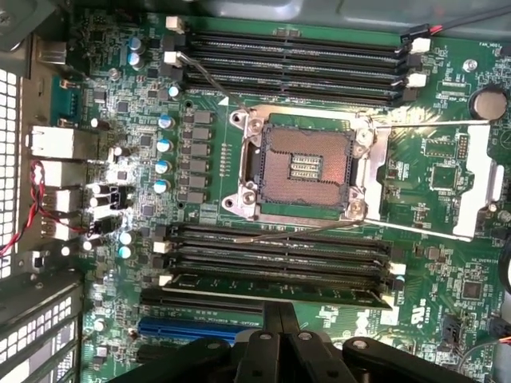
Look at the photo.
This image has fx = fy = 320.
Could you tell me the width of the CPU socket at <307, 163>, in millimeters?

58

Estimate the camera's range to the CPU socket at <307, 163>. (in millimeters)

206

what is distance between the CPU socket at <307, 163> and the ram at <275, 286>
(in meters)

0.082

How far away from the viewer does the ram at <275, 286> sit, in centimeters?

20.2

